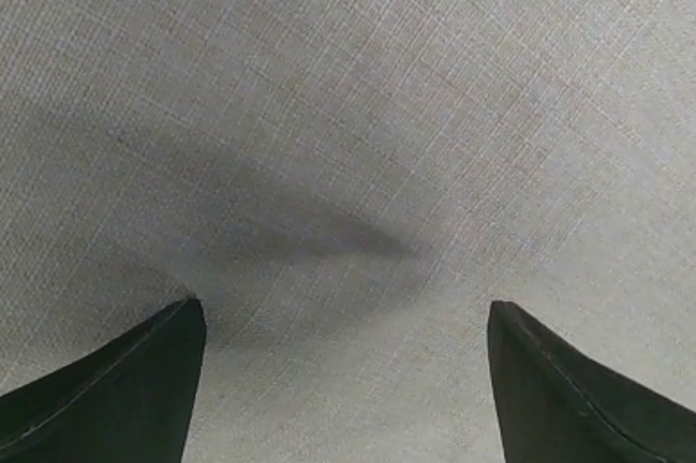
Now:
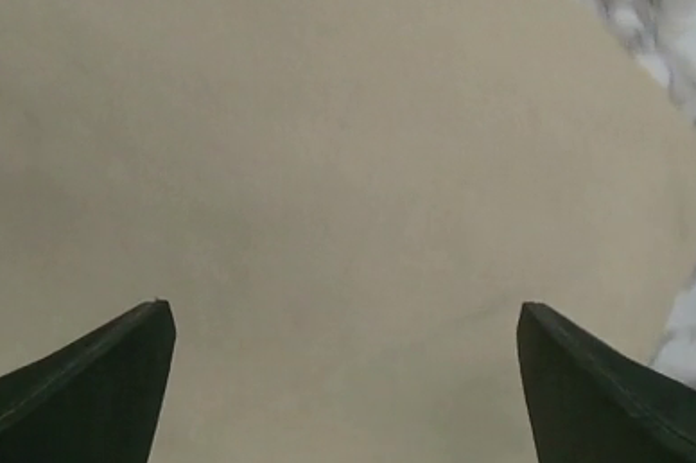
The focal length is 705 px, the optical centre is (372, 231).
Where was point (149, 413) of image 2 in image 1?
on the gripper
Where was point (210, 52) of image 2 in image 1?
out of view
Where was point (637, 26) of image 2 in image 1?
out of view
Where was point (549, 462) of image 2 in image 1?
on the gripper
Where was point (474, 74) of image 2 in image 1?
out of view
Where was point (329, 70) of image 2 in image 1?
out of view
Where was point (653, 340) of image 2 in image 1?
out of view
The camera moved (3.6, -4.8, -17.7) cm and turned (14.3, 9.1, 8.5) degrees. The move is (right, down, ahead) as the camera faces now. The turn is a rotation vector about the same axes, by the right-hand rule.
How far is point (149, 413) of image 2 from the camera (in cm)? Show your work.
Same point in image 1: it moves with the camera, so can't triangulate
Depth by eye ≈ 13.5 cm
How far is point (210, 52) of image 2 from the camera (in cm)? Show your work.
Same point in image 1: out of view, so can't triangulate
Depth by eye ≈ 28.3 cm
